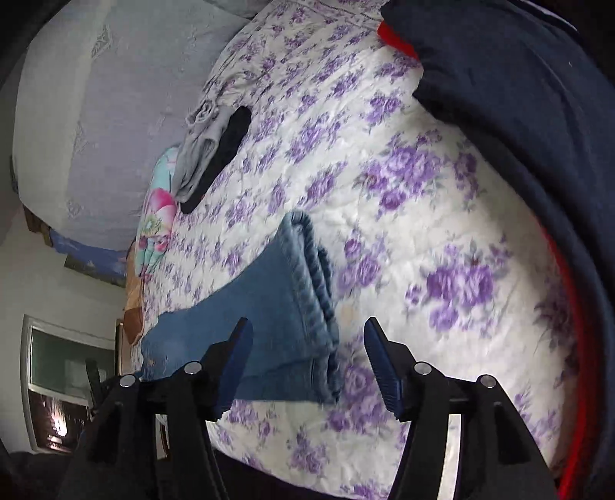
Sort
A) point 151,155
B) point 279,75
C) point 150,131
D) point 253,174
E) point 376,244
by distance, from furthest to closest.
1. point 151,155
2. point 150,131
3. point 279,75
4. point 253,174
5. point 376,244

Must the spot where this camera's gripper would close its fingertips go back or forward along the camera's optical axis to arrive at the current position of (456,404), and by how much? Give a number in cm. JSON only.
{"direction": "back", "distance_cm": 7.1}

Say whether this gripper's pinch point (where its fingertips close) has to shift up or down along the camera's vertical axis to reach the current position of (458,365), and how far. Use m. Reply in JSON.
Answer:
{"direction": "down", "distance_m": 0.023}

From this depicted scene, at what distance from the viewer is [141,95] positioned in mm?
533

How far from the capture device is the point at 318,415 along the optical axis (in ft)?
0.515

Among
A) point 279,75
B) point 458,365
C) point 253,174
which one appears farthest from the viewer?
point 279,75

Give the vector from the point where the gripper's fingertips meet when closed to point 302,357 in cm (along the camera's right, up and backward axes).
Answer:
(-0.7, -3.6, -3.8)

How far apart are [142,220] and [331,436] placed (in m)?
1.017

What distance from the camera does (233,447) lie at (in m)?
0.220

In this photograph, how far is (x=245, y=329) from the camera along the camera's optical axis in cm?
10.6

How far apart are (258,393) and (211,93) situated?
0.798 m

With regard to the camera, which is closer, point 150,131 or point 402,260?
point 402,260

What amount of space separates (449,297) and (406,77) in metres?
0.217

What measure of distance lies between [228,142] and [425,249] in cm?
46.8

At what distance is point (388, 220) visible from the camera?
164 millimetres

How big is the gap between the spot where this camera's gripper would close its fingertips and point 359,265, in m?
0.065

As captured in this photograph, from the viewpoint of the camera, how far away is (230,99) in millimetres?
555

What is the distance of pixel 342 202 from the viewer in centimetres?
19.7

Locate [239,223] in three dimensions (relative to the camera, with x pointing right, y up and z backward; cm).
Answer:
(-10.4, 5.5, -33.5)

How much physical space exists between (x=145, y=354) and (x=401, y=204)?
691mm

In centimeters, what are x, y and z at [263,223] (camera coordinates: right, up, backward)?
(-5.7, 4.6, -28.2)

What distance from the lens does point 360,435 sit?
0.428 ft

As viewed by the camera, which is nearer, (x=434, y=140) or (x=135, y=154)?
(x=434, y=140)

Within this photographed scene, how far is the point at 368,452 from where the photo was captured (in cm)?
12.1

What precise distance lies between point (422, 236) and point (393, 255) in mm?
25

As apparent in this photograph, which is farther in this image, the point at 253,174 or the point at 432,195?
the point at 253,174

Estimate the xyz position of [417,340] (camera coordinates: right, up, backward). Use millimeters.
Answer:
(65, -49, -127)
